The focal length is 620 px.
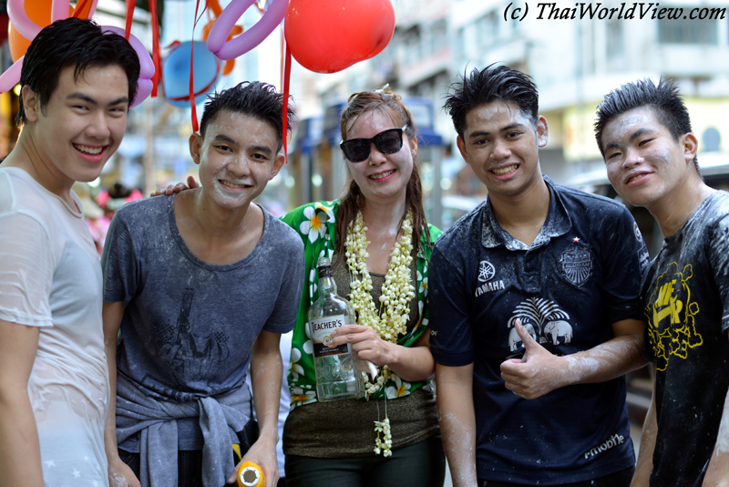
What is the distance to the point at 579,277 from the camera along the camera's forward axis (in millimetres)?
2389

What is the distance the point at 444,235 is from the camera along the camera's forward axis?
264 centimetres

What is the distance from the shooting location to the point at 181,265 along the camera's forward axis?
7.86ft

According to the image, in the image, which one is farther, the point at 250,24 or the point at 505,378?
the point at 250,24

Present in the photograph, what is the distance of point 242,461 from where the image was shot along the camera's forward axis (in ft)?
7.48

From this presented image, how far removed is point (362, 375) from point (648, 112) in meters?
1.52

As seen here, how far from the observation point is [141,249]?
236 cm

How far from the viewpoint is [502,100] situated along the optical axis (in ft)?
8.07

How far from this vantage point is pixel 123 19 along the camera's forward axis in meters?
6.03

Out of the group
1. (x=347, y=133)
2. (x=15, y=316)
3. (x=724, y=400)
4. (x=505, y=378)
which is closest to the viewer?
(x=15, y=316)

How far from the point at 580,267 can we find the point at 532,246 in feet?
0.64

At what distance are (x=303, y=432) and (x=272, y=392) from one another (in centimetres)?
23

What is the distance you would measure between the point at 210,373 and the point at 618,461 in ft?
5.26

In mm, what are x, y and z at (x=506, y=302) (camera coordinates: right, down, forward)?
(554, 230, 2420)

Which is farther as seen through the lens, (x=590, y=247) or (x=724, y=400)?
(x=590, y=247)

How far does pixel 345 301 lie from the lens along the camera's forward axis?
2.69m

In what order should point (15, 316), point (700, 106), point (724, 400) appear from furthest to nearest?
1. point (700, 106)
2. point (724, 400)
3. point (15, 316)

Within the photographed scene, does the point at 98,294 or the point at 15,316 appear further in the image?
the point at 98,294

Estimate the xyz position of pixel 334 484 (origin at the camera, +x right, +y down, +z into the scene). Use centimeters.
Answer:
(-12, 101, 259)

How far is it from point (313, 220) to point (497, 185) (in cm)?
88

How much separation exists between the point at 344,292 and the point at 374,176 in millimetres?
531

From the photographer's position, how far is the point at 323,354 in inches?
94.3

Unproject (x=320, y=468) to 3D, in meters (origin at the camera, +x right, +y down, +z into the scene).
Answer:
(-0.19, 0.95, 2.62)
